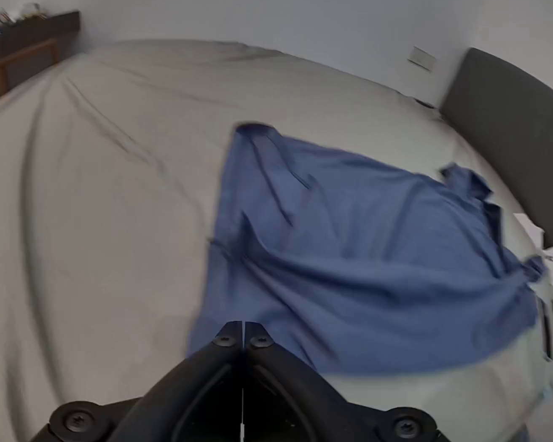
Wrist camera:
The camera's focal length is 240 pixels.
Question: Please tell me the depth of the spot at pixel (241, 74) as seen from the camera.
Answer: 640 mm

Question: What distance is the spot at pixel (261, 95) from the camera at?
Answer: 531 mm

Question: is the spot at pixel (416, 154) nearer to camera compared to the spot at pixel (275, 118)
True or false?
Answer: false

